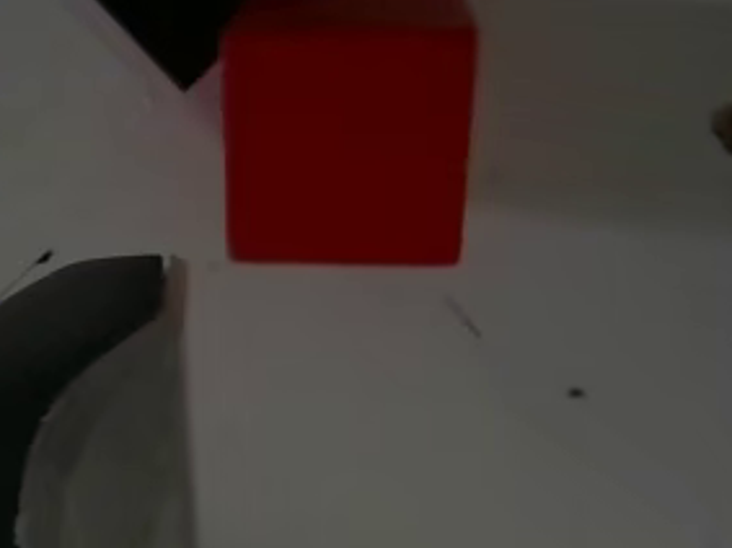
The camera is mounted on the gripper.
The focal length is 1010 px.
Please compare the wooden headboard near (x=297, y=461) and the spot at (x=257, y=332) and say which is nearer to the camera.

There isn't a wooden headboard in this view.

